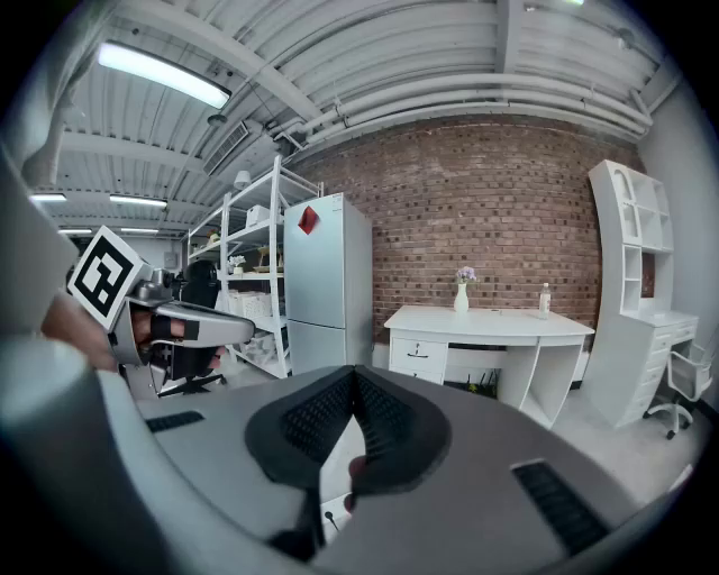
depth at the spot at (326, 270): 104cm
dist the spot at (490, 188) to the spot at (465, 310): 101cm
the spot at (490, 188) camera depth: 106cm
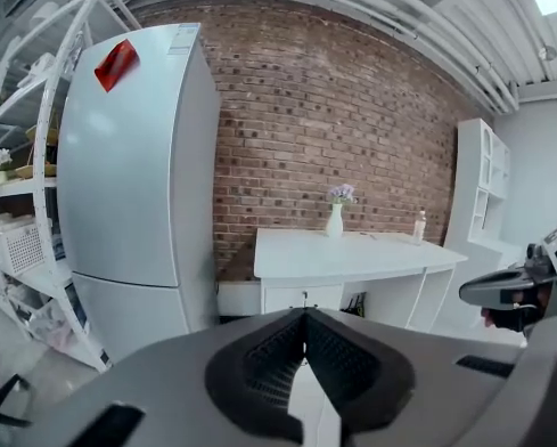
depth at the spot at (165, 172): 43cm
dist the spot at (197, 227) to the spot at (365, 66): 155cm
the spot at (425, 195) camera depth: 119cm
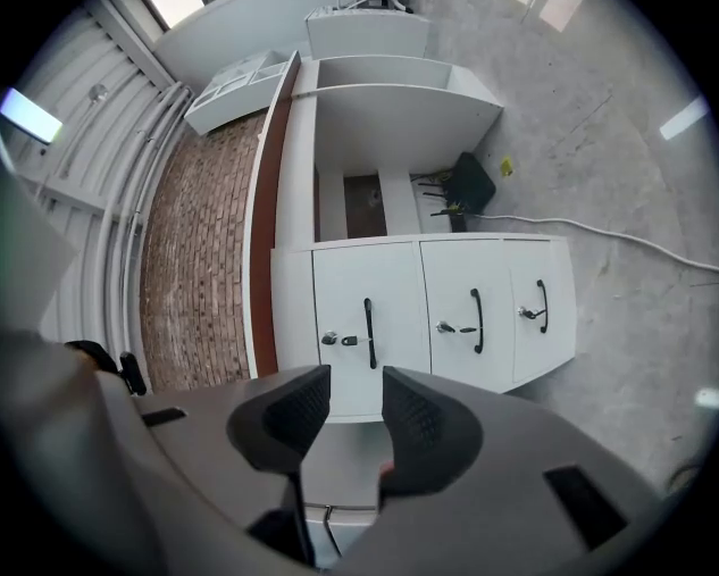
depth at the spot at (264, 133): 24cm
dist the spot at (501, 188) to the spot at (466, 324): 60cm
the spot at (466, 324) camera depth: 27cm
